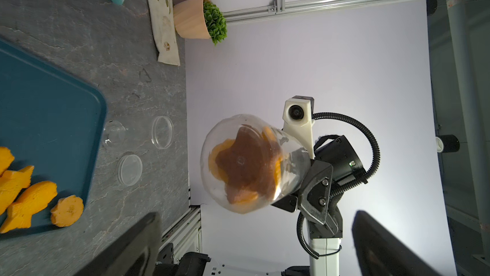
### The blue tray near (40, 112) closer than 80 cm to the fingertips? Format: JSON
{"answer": true}

